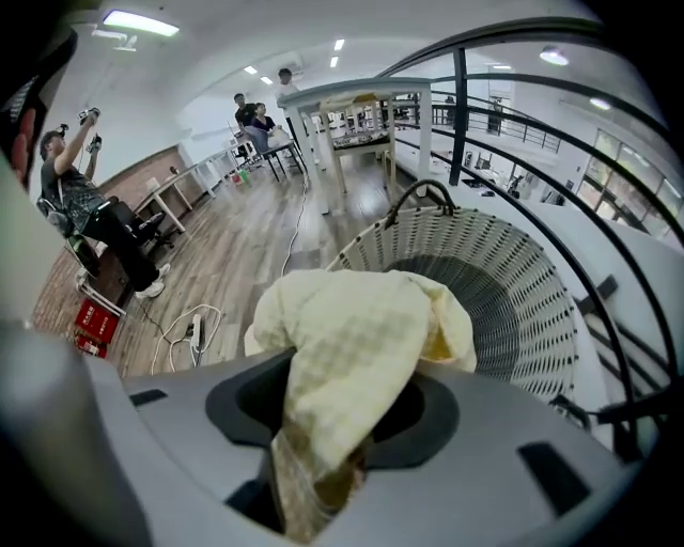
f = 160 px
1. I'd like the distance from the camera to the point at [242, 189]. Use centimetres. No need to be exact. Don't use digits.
two hundred twenty-three centimetres
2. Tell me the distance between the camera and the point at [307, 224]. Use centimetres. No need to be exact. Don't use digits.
one hundred seven centimetres
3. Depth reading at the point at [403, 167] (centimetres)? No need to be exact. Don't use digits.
one hundred nineteen centimetres
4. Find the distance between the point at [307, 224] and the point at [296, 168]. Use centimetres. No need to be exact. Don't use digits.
one hundred seventy-four centimetres
